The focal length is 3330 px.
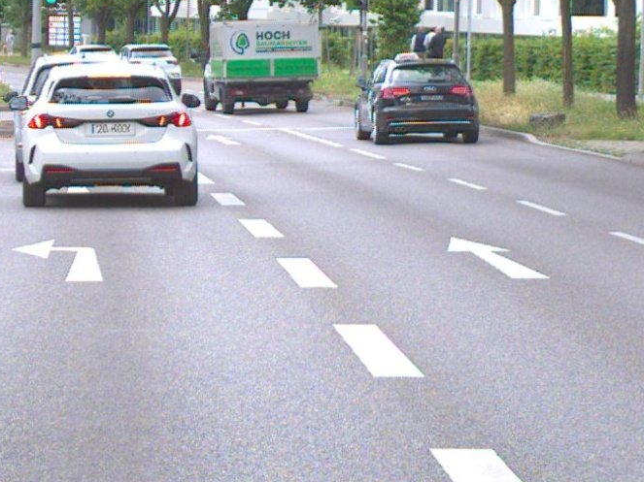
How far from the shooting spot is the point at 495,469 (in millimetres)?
12678

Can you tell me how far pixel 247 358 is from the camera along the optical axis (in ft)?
56.9

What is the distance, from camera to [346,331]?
19.0 meters

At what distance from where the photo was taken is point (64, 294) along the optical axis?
2174 centimetres

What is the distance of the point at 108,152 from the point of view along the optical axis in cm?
3342

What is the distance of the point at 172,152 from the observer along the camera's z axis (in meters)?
33.4

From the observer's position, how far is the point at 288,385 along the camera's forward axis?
1603 centimetres

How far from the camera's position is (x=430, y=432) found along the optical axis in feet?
45.4
